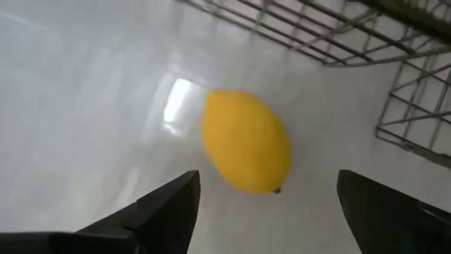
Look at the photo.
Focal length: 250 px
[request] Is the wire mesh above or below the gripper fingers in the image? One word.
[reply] Above
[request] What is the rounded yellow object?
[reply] It looks like a lemon.
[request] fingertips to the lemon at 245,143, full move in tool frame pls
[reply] left by 1.1 centimetres, up by 0.3 centimetres and forward by 4.2 centimetres
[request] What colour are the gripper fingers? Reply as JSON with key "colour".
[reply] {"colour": "black"}
